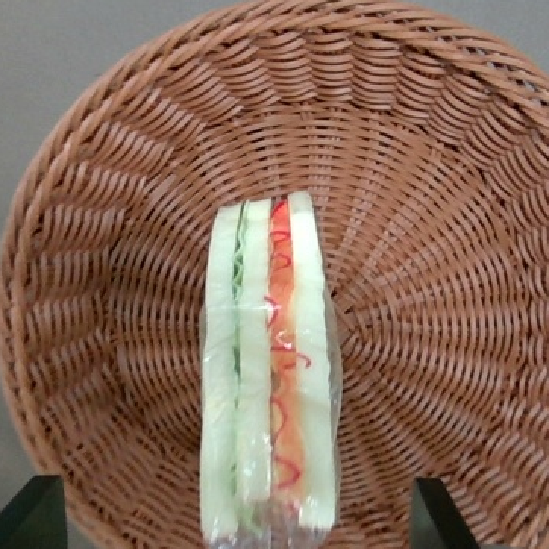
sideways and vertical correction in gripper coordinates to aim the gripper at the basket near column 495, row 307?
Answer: To center the basket near column 495, row 307 on the tool axis, the gripper moves 0.119 m to the right and 0.025 m up.
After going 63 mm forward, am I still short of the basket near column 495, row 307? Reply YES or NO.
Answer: YES.
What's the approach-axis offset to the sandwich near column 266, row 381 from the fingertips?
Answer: Around 0.063 m forward.
